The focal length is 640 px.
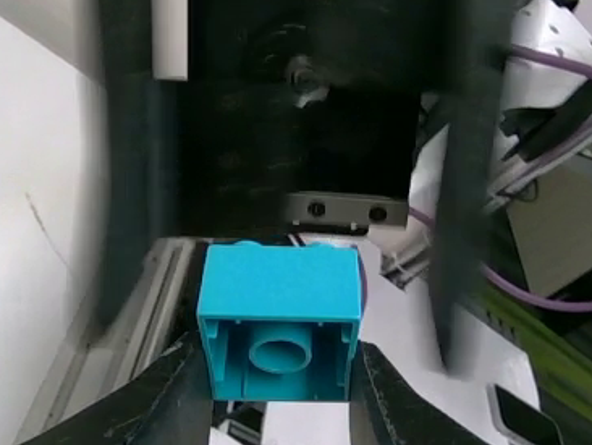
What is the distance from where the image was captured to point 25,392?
0.446 metres

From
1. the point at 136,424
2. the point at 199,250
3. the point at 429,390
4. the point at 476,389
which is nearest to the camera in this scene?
the point at 136,424

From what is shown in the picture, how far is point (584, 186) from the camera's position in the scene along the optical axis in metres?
4.019

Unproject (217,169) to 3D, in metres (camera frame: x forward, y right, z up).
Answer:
(0.203, -0.025, 0.016)

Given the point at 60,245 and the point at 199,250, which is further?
the point at 199,250

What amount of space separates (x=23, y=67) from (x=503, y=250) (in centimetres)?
379.2

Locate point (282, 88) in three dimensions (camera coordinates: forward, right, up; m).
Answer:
(0.197, -0.004, 0.040)

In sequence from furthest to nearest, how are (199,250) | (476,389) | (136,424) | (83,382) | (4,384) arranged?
(476,389), (199,250), (83,382), (4,384), (136,424)

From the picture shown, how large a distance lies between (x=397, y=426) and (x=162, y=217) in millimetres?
109

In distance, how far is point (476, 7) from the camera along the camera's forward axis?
16.6cm

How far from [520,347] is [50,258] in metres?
0.775

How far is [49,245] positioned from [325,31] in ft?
1.397

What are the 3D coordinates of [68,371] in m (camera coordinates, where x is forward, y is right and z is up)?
(0.487, -0.177, -0.116)

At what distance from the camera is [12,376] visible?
448 mm

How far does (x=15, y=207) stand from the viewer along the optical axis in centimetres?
54.7

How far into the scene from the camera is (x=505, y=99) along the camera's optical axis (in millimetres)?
162

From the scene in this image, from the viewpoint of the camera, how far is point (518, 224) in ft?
14.177

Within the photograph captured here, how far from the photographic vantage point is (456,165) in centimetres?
15.1

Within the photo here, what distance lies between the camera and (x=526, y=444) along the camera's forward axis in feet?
2.739

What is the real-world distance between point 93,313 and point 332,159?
100 millimetres

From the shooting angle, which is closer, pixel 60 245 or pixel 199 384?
pixel 199 384

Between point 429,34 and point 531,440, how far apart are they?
0.796 meters

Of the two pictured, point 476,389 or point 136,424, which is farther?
point 476,389
